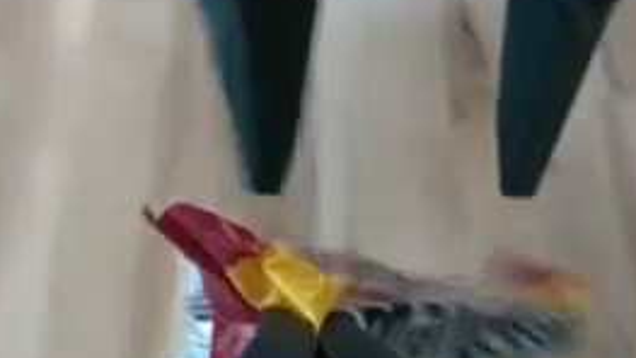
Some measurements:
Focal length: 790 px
> How far off is the point at [235, 163] from whoever took this picture?
25.9 cm.
> How far off is the point at [119, 170] from whoever took this picture?
26.3 cm.
> How far off is the point at [368, 143] from whoever took this picture?
25.7 cm.
> How far off is the point at [409, 153] from whoever took this picture?
25.4 cm.
> How far off is the point at [521, 250] from whoever took this picture?
23.4 cm.
> How far off is the point at [35, 44] from whoever took this picture?
29.5 cm.
